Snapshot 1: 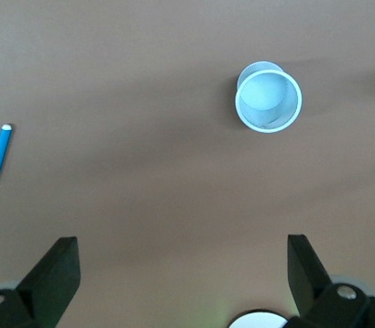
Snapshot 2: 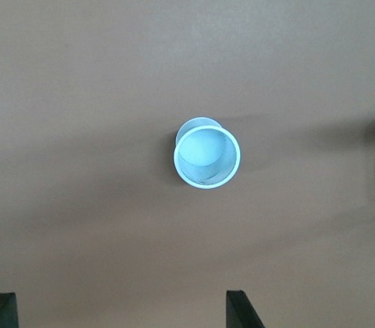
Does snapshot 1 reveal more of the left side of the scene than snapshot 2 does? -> yes
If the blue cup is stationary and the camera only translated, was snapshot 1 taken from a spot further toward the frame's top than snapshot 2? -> no
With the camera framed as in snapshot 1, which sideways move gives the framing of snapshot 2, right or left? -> right
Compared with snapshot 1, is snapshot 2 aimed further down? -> no
